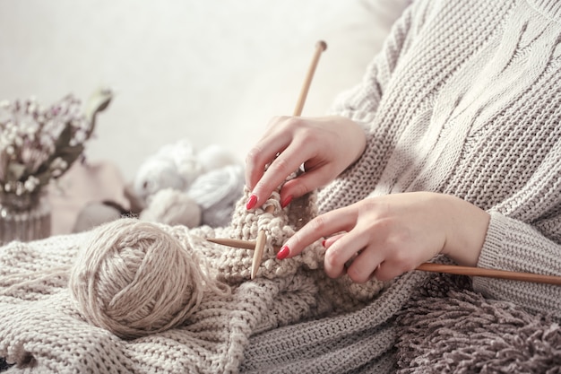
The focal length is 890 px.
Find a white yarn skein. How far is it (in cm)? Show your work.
Pixel: (135, 279)
Edge pixels: (73, 270), (203, 290)
Size in the image = sqrt((203 - 73)**2 + (290 - 270)**2) = 132 px
True size ~ 11.8 cm
Depth = focal length * true size / size in the image = 890 * 11.8 / 132 = 79.6 cm
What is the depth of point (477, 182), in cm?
87.9
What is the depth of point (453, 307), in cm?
80.6
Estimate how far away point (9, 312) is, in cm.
80.1
